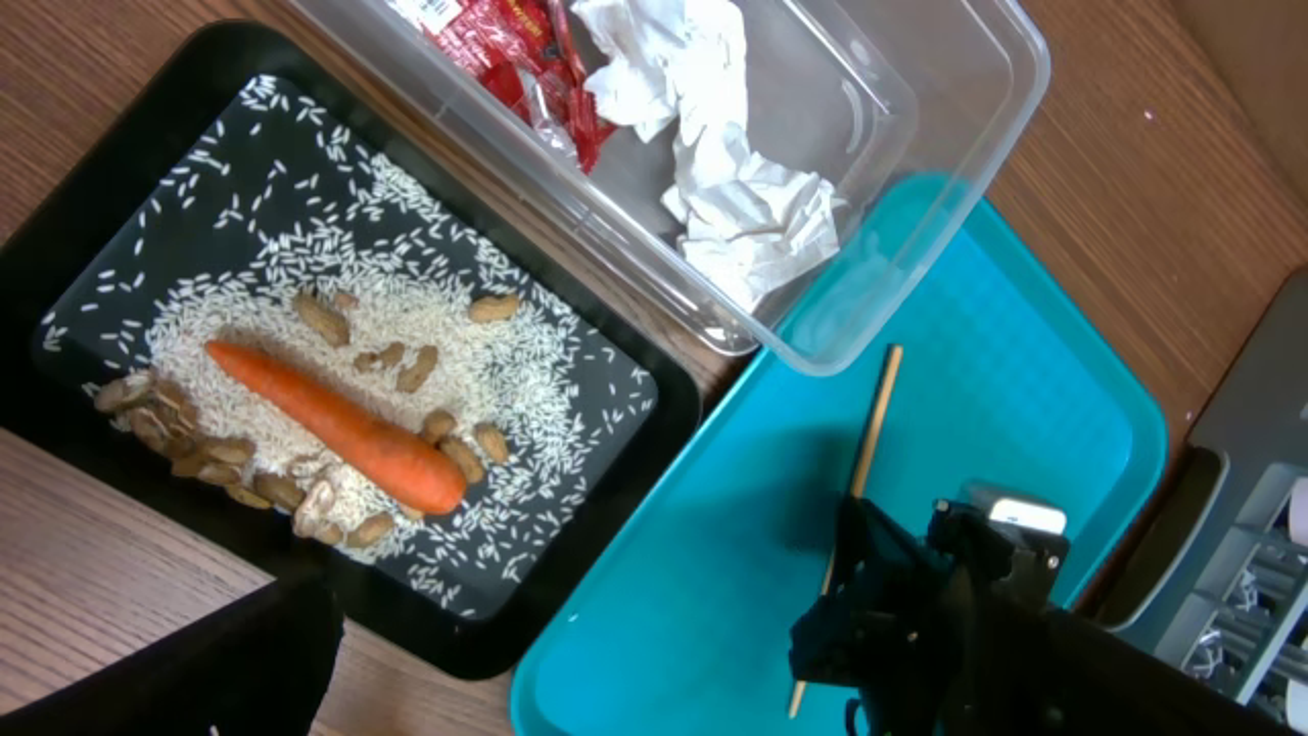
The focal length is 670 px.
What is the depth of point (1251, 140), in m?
0.474
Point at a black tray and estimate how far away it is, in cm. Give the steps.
Location: (234, 52)
Opposite edges: (72, 172), (572, 587)
Apparent size = √((572 − 72)² + (587 − 172)²) = 650 px
Actual size ≈ 28.8 cm
Distance from the camera = focal length × actual size ÷ apparent size = 670 × 28.8 ÷ 650 = 29.7 cm
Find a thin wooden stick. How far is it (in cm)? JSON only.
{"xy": [896, 350], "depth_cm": 40.4}
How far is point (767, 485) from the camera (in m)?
0.394
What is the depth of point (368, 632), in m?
0.317
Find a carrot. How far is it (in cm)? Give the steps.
Location: (401, 463)
Opposite edges: (216, 341), (458, 502)
Apparent size = √((458 − 216)² + (502 − 341)²) = 291 px
Actual size ≈ 12.9 cm
Distance from the camera = focal length × actual size ÷ apparent size = 670 × 12.9 ÷ 291 = 29.7 cm
